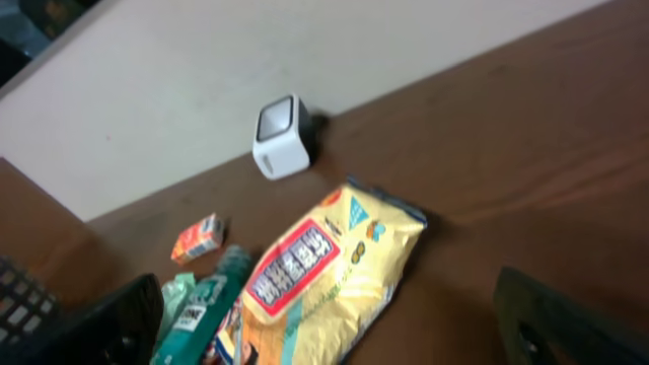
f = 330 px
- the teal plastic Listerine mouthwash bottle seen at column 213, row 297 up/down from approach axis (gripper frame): down 164 mm
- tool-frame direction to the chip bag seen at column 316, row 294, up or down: down
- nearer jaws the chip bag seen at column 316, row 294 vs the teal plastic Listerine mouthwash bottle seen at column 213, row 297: the chip bag
